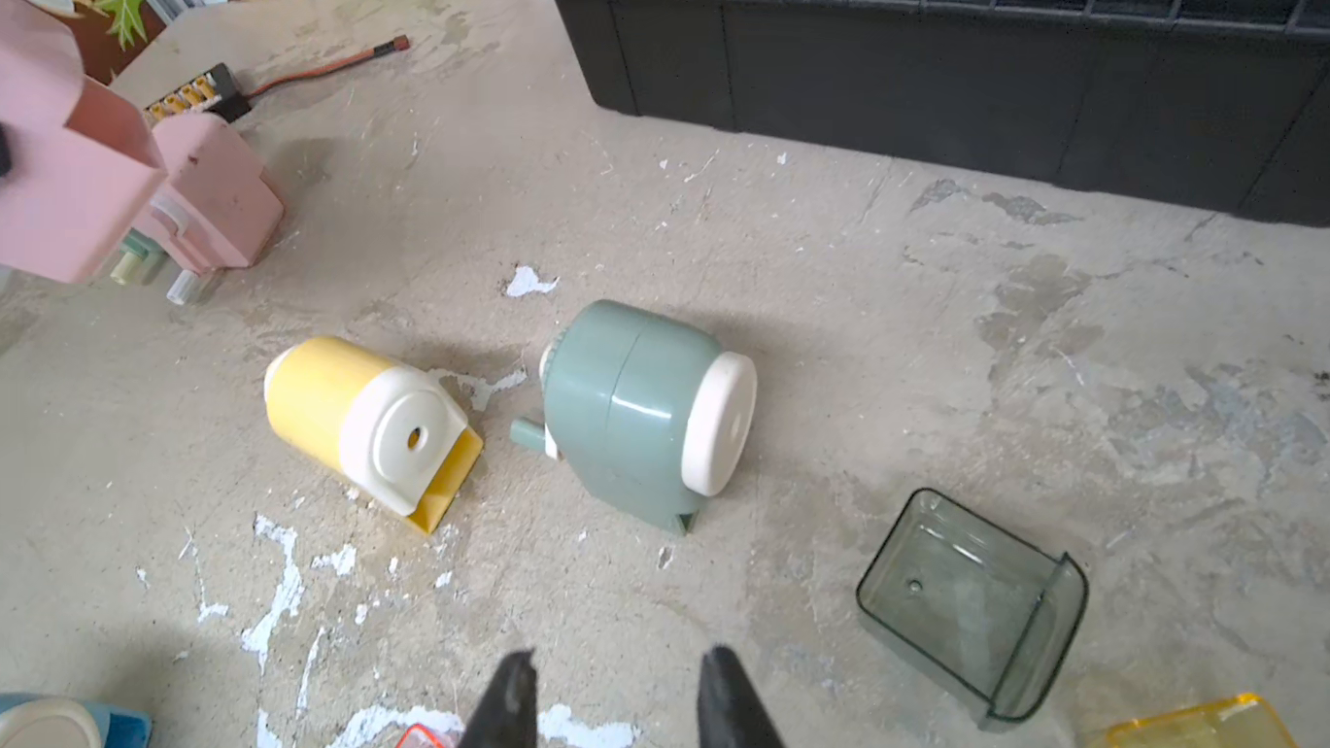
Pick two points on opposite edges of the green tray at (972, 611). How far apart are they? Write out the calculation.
True size ≈ 5.6 cm
Edges: (937, 670), (1007, 530)
Size in pixels = √((1007 - 937)² + (670 - 530)²) = 157 px
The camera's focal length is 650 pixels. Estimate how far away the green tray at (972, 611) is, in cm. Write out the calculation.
Depth = focal length × true size / size in pixels = 650 × 5.6 / 157 = 23.2 cm
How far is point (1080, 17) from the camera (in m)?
0.247
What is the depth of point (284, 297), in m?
0.424
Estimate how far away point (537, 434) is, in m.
0.286
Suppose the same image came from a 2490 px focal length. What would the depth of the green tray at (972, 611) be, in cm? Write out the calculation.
Depth = focal length × true size / size in pixels = 2490 × 5.6 / 157 = 88.8 cm
